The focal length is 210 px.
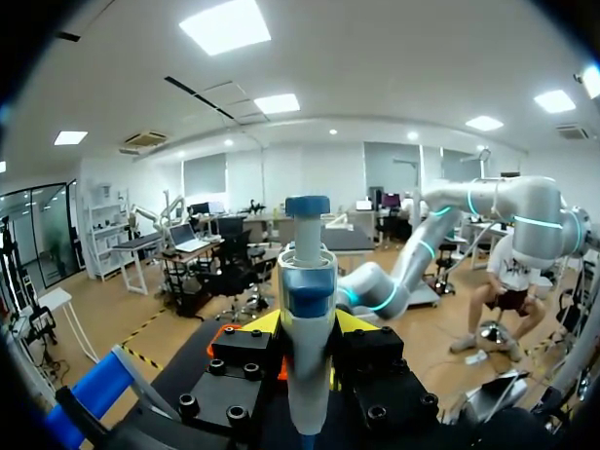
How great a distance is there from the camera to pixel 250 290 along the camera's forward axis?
2.574 m

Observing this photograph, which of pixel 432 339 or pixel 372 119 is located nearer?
pixel 432 339

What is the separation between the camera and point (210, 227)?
5140mm

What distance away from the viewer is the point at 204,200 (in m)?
5.613

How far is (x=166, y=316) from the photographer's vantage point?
188.9 centimetres

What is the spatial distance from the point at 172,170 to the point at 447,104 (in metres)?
6.926

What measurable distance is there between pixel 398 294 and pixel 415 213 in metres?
1.954

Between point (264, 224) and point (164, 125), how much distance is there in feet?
9.235

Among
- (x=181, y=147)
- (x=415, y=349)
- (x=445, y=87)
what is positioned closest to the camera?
(x=415, y=349)

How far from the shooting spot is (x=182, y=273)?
7.780ft

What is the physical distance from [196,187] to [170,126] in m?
2.968

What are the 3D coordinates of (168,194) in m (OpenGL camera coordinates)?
(-1.973, 0.477, -2.623)

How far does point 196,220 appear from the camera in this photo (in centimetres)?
487.9

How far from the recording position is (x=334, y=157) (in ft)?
16.377

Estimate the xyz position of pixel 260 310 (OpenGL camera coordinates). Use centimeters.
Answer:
(-44.0, -93.7, -212.1)

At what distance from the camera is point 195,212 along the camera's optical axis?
17.844ft

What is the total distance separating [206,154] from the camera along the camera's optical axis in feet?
16.722

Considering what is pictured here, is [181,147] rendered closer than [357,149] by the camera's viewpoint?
Yes

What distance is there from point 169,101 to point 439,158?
6.256 metres

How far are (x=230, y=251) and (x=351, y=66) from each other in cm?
240.2

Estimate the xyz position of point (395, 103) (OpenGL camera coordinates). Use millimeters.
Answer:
(1465, 1908, -2566)

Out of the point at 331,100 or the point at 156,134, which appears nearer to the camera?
the point at 331,100

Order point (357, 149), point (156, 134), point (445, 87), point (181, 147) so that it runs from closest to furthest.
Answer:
1. point (445, 87)
2. point (156, 134)
3. point (181, 147)
4. point (357, 149)
